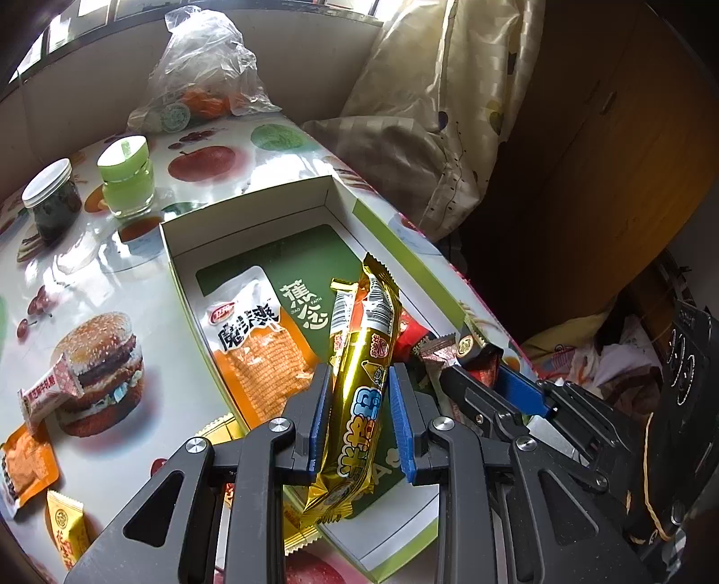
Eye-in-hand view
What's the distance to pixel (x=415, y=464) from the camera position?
0.066 meters
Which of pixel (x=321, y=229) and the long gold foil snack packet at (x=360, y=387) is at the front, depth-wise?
the long gold foil snack packet at (x=360, y=387)
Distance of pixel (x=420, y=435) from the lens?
0.074 meters
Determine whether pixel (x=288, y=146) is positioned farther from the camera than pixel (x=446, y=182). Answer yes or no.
no
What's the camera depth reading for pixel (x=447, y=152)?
0.490 meters
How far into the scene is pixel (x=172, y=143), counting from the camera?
0.265 meters
